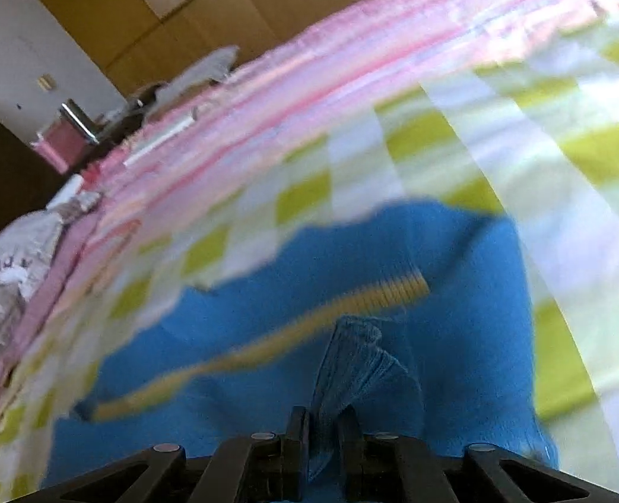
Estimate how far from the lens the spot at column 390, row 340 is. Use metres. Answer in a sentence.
Relative to the camera, the spot at column 390, row 340 sits at a depth of 0.191 m.

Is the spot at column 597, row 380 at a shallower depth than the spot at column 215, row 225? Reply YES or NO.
YES

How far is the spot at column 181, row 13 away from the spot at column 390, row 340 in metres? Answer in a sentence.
The distance from the spot at column 181, row 13 to the spot at column 390, row 340 is 2.159 m.

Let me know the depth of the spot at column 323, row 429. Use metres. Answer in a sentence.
The distance between the lens and the spot at column 323, row 429 is 0.129 m.

